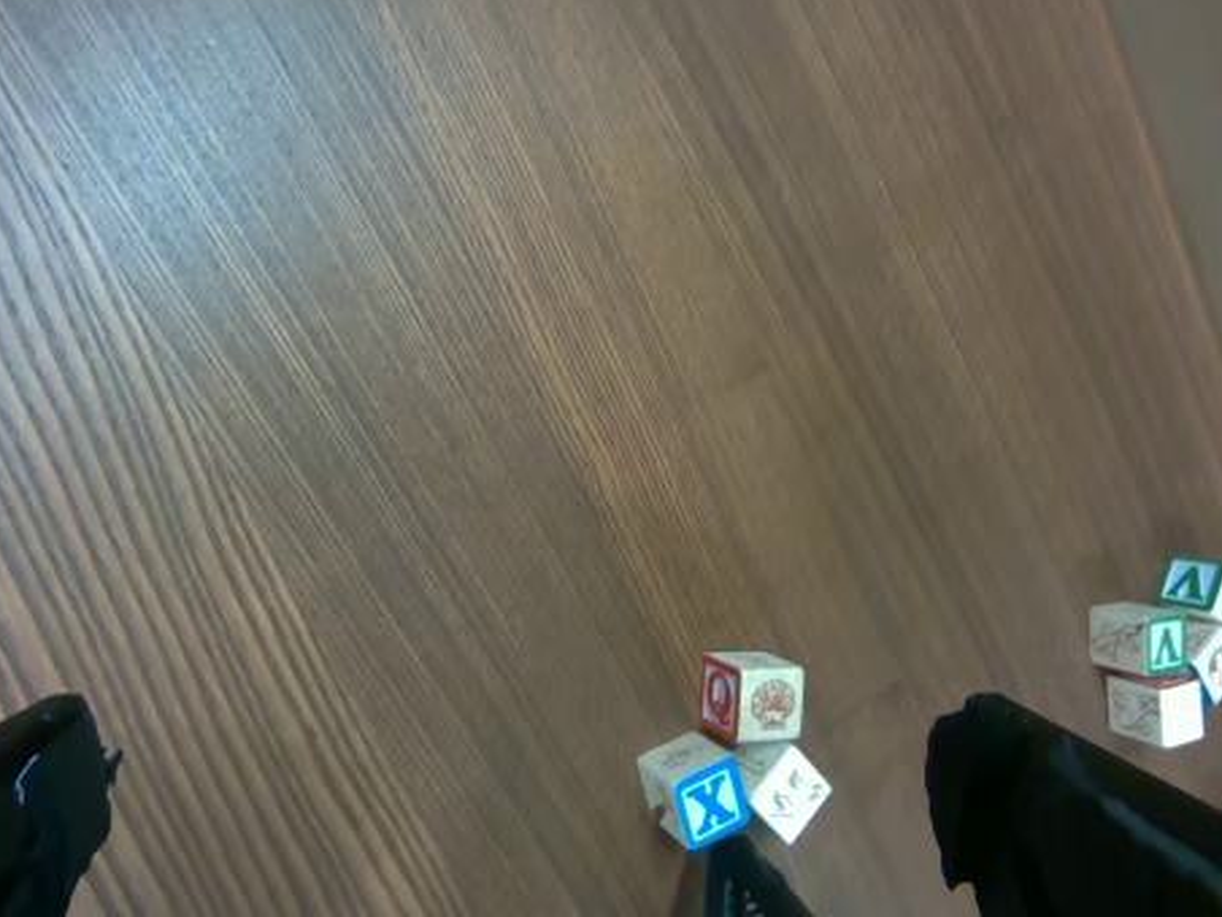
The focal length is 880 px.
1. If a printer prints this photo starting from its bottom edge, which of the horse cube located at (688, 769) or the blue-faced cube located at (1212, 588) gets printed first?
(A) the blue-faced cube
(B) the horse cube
(B) the horse cube
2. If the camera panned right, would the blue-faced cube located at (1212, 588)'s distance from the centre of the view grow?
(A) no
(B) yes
(A) no
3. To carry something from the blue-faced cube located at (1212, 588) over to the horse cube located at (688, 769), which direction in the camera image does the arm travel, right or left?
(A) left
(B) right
(A) left
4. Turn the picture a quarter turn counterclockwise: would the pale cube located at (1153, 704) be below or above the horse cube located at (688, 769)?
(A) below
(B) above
(B) above
